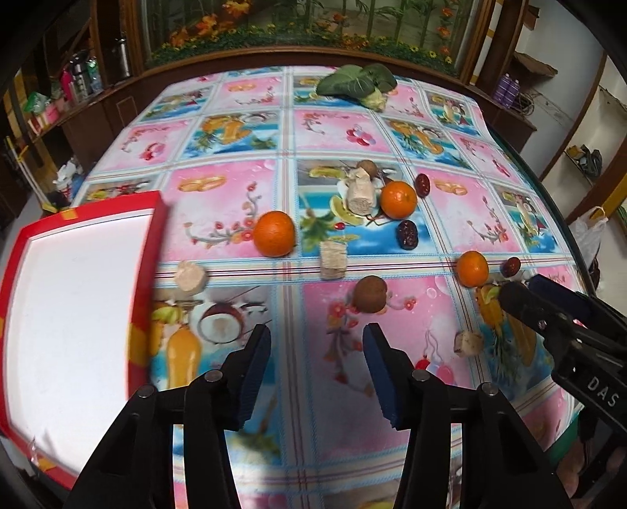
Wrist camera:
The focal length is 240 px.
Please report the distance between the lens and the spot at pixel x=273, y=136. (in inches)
Approximately 10.7 inches.
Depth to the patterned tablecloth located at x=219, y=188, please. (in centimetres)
Approximately 21.9 centimetres.
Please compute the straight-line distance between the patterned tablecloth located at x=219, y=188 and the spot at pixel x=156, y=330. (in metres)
Approximately 0.147 metres.
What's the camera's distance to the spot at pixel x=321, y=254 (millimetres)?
Approximately 162 millimetres.
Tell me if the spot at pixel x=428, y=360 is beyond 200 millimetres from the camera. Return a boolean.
False
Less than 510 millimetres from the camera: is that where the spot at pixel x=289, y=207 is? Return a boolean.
True
